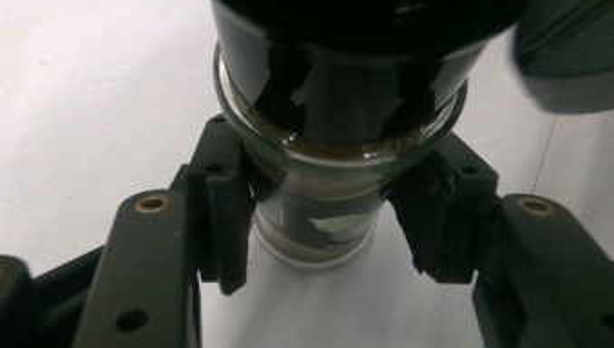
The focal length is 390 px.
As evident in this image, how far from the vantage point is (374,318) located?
0.121m

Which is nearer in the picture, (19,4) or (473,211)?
(473,211)

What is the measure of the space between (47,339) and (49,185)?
112 millimetres

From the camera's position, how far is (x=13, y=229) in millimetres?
130

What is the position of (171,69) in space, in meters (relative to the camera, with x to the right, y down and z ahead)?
(-0.056, -0.043, 0.160)

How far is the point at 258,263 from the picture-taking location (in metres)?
0.127

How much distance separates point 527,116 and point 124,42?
0.168m

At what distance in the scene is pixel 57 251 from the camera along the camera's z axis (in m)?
0.127

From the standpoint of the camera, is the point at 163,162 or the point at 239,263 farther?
the point at 163,162

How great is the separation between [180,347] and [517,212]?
0.146ft

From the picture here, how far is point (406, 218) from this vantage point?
3.11 inches

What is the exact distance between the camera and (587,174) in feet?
0.478

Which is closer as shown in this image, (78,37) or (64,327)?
(64,327)

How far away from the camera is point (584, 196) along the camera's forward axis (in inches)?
5.59

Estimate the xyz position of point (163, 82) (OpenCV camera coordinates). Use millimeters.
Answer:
(-58, -37, 158)

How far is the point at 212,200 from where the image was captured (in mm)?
61

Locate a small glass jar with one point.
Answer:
(339, 118)

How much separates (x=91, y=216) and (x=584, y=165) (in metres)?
0.178
